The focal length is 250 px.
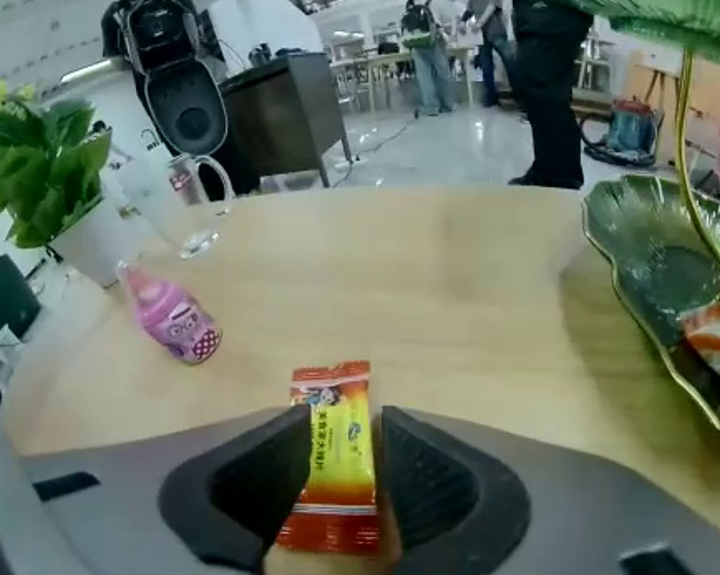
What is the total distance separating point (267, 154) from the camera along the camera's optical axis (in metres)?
1.33

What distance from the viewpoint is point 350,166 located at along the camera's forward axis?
1611 millimetres

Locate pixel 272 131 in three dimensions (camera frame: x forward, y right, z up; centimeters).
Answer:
(121.2, -47.9, 87.3)

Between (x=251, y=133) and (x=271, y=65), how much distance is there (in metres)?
0.41

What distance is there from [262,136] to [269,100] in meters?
0.22

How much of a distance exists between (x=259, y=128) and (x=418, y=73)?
211.5 centimetres

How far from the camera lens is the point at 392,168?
149.2 centimetres

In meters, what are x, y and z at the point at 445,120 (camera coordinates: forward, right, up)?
(2.249, 0.904, 1.729)

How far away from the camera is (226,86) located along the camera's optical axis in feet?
3.43

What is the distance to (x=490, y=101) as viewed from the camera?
8.614ft

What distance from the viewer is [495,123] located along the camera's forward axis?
6.520 feet

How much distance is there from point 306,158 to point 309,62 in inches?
20.92

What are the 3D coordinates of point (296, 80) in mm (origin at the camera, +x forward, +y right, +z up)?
(981, -299, 1009)

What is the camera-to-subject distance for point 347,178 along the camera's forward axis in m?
1.49

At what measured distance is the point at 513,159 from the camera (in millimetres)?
1350

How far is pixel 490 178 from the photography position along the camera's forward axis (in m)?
1.21
